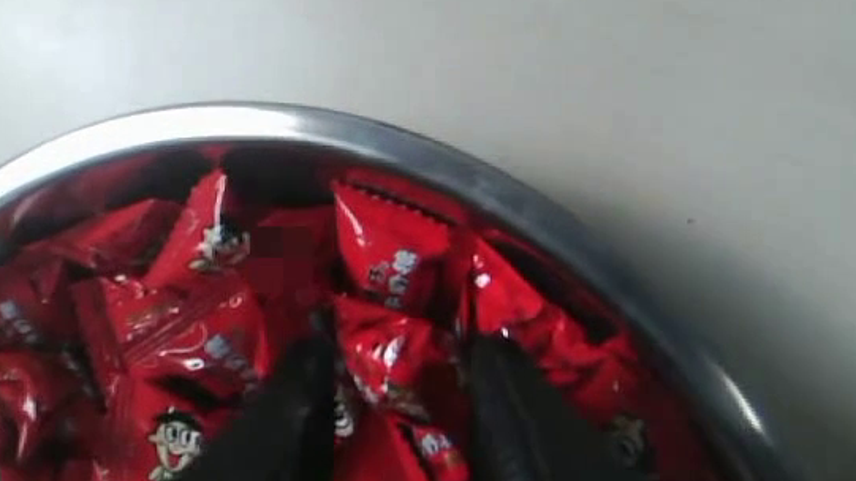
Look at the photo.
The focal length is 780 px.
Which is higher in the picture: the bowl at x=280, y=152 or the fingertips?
the bowl at x=280, y=152
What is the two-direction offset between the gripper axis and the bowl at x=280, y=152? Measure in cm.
2.4 left, 2.5 up
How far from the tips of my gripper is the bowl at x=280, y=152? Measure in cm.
5.5
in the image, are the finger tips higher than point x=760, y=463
yes
